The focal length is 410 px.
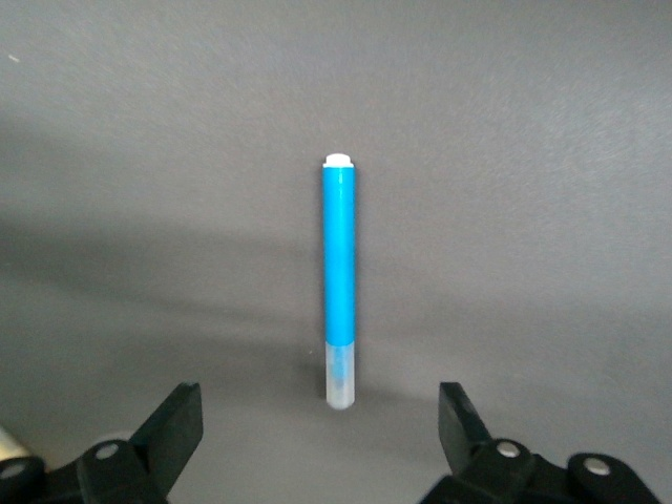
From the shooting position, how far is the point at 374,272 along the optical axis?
22.0 cm

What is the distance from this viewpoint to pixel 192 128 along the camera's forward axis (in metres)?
0.212

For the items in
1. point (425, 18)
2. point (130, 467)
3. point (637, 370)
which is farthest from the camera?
point (637, 370)

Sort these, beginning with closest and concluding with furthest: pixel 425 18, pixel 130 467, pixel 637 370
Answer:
pixel 130 467 → pixel 425 18 → pixel 637 370

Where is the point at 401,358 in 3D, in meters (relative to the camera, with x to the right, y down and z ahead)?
(0.035, 0.059, 0.226)

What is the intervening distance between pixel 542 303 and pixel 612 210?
6.0cm

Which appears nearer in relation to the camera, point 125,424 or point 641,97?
point 641,97

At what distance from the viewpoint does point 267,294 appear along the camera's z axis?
8.81 inches

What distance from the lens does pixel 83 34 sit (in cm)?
20.7

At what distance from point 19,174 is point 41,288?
0.063 m

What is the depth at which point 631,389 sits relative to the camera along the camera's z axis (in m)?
0.223

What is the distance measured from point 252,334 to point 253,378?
0.086ft

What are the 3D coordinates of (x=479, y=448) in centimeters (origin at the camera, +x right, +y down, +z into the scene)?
(3.9, 5.4, 11.1)

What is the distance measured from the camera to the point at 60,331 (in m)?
0.231

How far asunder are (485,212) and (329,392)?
12.9 centimetres

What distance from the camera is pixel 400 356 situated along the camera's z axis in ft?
0.742

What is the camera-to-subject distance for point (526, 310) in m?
0.219

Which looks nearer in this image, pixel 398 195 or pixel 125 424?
pixel 398 195

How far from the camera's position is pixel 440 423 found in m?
0.147

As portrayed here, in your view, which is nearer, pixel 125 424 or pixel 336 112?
pixel 336 112

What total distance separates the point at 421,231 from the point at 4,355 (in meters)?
0.249

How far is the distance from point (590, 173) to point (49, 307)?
0.303 m

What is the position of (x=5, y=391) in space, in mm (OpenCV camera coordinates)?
(-197, 81, 238)
